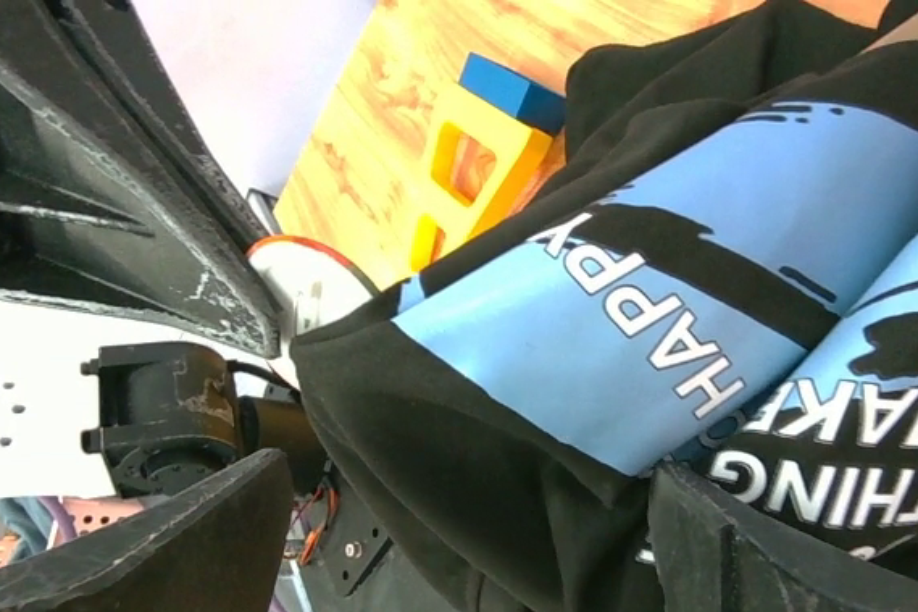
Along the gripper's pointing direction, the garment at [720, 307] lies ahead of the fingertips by 1.0 cm.
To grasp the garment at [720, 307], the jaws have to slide right.
